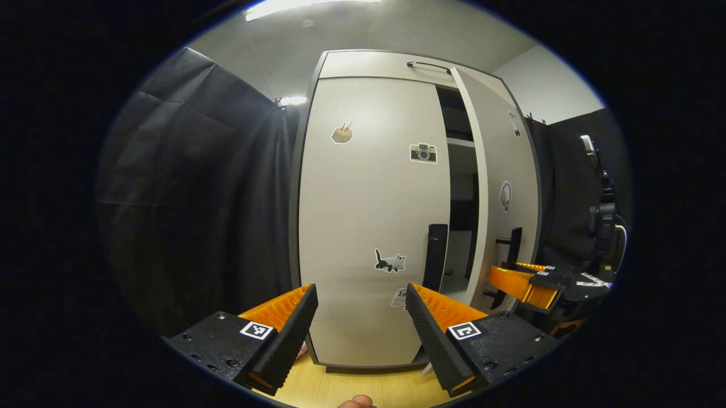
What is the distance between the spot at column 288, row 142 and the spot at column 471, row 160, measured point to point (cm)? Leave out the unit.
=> 93.4
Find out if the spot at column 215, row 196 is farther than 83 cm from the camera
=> No.
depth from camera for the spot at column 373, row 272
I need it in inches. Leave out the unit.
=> 11.0
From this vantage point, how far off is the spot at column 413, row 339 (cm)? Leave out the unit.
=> 27.6
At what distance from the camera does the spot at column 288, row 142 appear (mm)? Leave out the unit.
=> 928
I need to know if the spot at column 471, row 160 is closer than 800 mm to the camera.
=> Yes.
